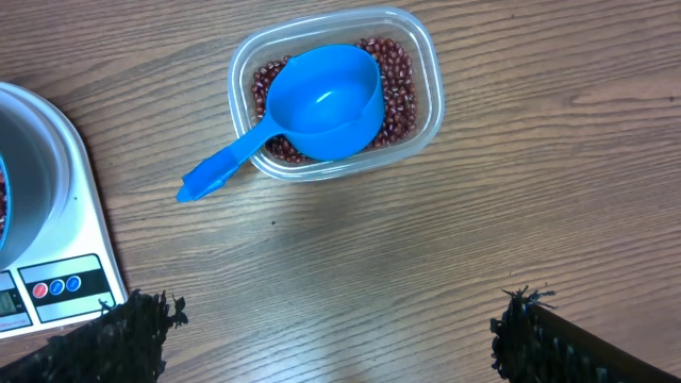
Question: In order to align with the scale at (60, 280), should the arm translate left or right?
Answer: Confirmed: left.

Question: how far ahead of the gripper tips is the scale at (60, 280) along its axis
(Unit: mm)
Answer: That'd be 169 millimetres.

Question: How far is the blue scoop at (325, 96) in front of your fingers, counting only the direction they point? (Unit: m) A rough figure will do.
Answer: That'd be 0.23 metres.

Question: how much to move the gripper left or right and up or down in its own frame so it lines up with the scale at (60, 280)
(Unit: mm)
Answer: Go 247 millimetres to the left and 128 millimetres down.

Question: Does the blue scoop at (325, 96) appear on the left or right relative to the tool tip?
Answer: left

